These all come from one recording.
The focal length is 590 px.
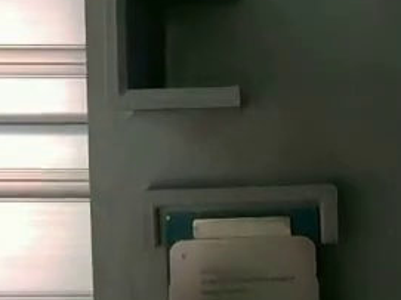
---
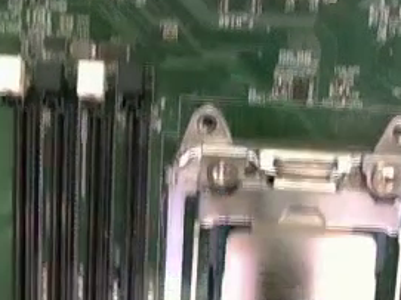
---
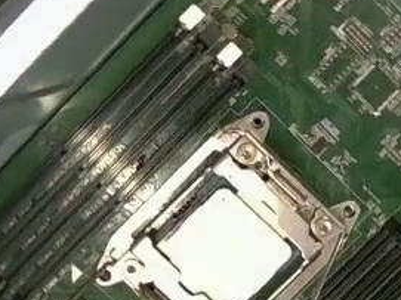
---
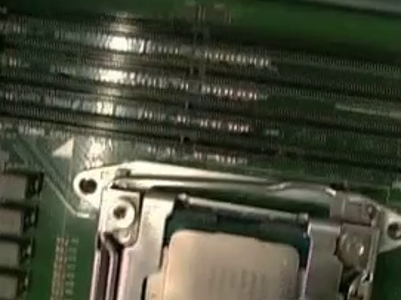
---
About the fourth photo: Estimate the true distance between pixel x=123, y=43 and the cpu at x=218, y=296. about 8.1 cm
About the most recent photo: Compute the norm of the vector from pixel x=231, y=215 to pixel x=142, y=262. about 3.0 cm
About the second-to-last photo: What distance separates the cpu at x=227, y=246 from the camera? about 25.3 cm
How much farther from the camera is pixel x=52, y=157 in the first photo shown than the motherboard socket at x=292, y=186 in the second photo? 2.9 cm
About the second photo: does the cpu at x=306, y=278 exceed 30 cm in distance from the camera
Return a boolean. false
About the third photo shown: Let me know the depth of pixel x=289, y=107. about 24.9 cm
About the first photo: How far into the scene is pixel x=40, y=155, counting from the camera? about 19.4 cm
